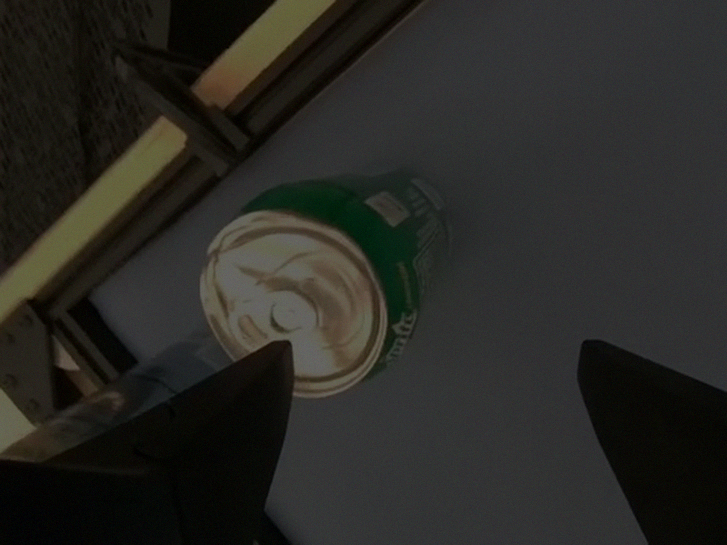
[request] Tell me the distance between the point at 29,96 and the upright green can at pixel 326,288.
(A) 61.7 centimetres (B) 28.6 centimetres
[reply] (A)
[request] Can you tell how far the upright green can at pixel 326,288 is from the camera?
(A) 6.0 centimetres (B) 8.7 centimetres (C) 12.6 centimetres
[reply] (C)
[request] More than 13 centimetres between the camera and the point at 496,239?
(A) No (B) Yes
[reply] (B)
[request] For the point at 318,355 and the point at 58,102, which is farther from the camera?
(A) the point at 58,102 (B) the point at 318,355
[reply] (A)
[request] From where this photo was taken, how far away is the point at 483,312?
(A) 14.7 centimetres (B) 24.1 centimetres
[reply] (B)
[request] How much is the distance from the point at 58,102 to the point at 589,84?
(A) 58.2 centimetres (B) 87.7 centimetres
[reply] (A)
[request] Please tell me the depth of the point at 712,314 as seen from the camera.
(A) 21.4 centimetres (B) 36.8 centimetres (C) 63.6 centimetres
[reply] (A)
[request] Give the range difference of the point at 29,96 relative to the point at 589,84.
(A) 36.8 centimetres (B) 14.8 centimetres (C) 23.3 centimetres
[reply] (A)
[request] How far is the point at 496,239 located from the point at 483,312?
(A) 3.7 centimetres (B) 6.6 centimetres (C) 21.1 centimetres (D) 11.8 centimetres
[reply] (A)
